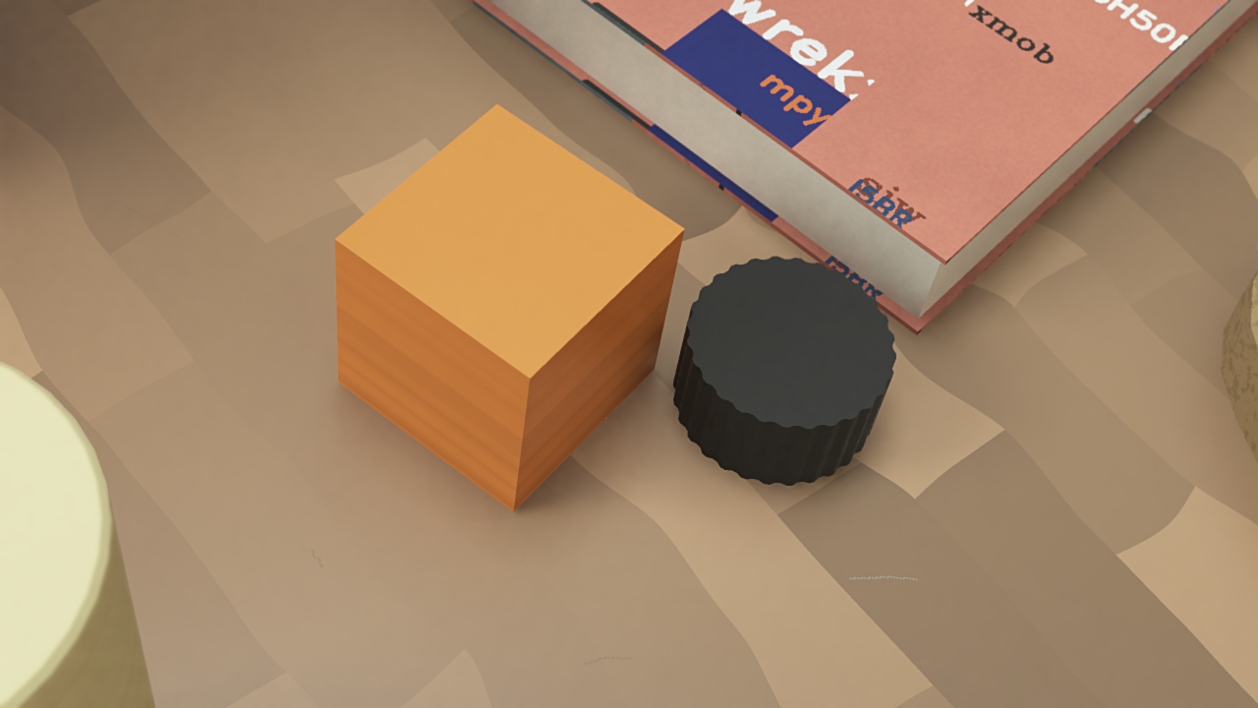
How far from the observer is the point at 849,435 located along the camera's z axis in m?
0.267

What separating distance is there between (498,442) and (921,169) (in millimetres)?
82

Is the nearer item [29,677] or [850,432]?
[29,677]

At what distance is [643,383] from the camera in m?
0.280

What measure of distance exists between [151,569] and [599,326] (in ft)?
0.228

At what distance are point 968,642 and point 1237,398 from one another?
64mm

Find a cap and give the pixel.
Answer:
(782, 370)

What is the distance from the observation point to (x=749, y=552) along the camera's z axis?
0.265 meters

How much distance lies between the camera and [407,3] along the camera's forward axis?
0.322 m

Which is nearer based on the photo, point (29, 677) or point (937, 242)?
point (29, 677)

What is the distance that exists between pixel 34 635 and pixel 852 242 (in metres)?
0.170

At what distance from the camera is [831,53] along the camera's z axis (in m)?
0.299

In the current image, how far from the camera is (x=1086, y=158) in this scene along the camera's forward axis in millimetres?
316

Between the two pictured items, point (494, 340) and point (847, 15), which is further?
point (847, 15)

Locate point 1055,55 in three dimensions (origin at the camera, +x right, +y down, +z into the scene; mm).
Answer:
(70, -49, 305)

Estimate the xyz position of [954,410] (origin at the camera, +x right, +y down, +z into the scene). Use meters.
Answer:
(0.050, 0.009, 0.284)

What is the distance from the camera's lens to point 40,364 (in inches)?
10.64

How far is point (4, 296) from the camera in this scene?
0.907 feet
